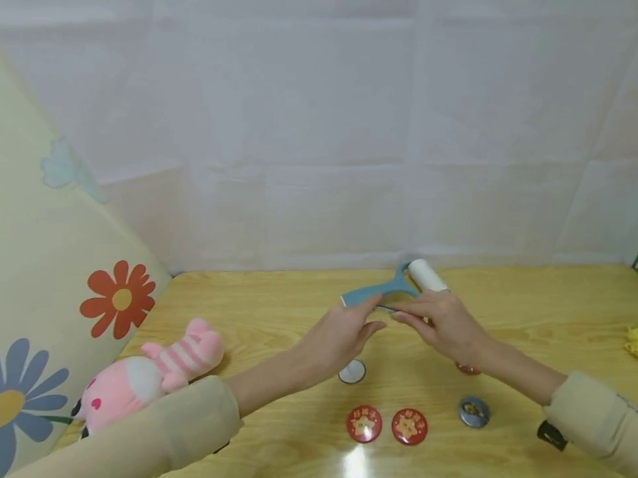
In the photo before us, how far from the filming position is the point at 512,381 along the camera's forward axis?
32.7 centimetres

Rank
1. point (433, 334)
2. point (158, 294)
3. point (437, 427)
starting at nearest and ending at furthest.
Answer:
point (433, 334) → point (437, 427) → point (158, 294)

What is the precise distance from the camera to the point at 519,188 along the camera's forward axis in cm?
54.1

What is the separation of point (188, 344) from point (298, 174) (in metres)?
0.35

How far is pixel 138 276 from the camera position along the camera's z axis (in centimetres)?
65.5

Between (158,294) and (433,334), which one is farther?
(158,294)

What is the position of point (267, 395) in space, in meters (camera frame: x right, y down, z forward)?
(-0.048, 0.169, 0.329)

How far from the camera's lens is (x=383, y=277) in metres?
0.66

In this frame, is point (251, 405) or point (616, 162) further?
point (616, 162)

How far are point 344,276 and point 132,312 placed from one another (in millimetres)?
392

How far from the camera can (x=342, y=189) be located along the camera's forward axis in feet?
1.96

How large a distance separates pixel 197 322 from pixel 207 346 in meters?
0.06

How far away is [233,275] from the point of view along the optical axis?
0.72 m

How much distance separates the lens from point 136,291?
0.66 m

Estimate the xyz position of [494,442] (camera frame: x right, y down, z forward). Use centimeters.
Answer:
(23.4, 30.1, 40.0)

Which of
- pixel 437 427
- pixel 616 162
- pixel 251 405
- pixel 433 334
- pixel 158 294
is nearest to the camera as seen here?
pixel 251 405

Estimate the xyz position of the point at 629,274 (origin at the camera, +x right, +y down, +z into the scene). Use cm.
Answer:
(65.3, 8.2, 58.3)

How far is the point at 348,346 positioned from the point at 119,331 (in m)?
0.44

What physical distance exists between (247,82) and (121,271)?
1.339 feet

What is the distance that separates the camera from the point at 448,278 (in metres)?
0.65

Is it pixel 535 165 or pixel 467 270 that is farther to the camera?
pixel 467 270

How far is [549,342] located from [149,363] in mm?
635

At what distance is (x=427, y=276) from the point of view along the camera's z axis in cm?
61.5
